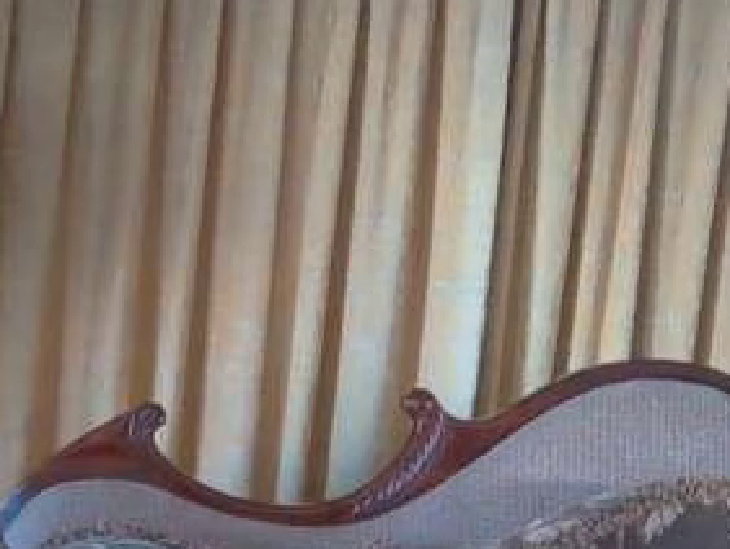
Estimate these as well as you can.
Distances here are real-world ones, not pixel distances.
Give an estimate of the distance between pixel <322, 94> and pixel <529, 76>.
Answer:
roughly 0.54 metres
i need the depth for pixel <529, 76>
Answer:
roughly 2.83 metres
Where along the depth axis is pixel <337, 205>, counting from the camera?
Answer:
roughly 2.71 metres
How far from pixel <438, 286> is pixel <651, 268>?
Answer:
roughly 0.58 metres
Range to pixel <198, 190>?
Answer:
roughly 2.64 metres
